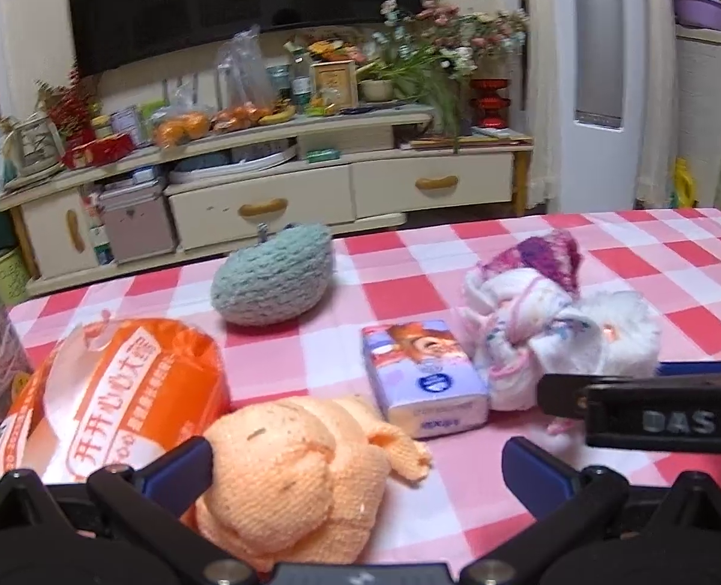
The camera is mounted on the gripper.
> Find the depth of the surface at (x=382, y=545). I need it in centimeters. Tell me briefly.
It's about 15.9 cm away.
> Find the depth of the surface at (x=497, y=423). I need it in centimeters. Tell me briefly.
It's about 21.1 cm away.
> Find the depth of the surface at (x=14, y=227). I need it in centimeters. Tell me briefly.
It's about 113.7 cm away.
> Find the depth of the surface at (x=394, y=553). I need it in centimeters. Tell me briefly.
It's about 15.6 cm away.
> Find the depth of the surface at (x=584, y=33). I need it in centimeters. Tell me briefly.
It's about 105.5 cm away.
